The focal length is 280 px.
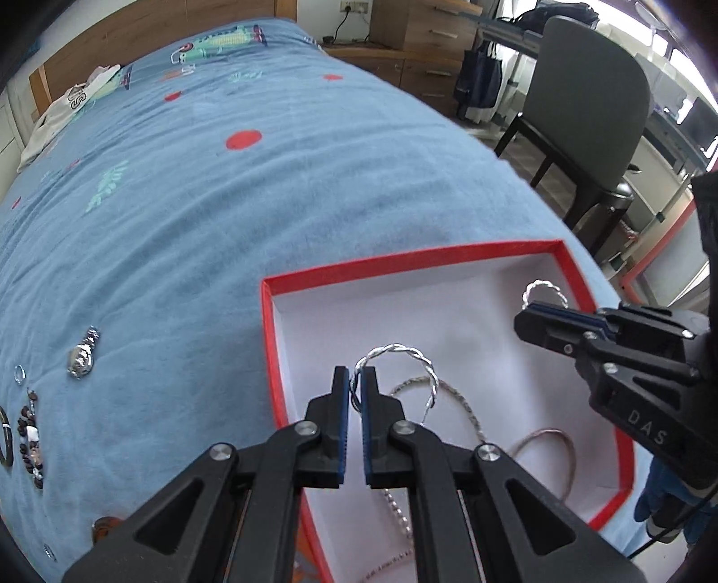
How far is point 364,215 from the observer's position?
0.659 feet

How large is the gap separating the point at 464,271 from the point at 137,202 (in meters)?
0.309

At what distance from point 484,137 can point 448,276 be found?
165.1 cm

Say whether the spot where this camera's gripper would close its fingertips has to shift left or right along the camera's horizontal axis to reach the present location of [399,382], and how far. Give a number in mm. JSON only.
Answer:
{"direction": "right", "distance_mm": 24}

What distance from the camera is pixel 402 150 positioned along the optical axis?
0.819ft

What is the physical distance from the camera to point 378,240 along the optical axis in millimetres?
190

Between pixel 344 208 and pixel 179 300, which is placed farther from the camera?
pixel 344 208

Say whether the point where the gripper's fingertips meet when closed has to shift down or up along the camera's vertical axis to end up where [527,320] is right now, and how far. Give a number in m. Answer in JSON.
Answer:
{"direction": "up", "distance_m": 0.025}

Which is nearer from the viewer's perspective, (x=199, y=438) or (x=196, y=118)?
(x=199, y=438)

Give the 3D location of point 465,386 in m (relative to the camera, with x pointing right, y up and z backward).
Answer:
(0.065, -0.050, -0.148)

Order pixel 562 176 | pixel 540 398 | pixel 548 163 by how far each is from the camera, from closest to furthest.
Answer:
pixel 540 398 < pixel 548 163 < pixel 562 176

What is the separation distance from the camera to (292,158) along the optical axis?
23.3 centimetres

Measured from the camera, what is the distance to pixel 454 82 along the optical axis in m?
1.164

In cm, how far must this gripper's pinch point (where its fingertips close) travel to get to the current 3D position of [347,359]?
2.1

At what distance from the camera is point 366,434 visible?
7.8 centimetres

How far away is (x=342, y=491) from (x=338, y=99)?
0.454 meters

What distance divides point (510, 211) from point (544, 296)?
0.107 metres

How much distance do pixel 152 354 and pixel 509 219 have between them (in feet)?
1.001

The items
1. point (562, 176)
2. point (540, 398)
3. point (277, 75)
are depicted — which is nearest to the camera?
point (540, 398)

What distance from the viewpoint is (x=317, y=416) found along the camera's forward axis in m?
0.084

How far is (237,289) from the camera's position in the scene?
16.7 centimetres

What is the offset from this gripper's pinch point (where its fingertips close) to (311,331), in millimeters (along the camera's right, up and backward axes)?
(-25, 18, -25)

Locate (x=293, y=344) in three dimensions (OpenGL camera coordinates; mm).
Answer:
(-35, -24, -153)

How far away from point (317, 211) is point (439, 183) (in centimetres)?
11.6

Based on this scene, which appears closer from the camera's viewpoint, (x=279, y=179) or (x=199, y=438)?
(x=199, y=438)

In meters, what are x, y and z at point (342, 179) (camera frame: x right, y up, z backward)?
(-0.011, 0.105, -0.219)

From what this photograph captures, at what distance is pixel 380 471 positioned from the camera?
63mm
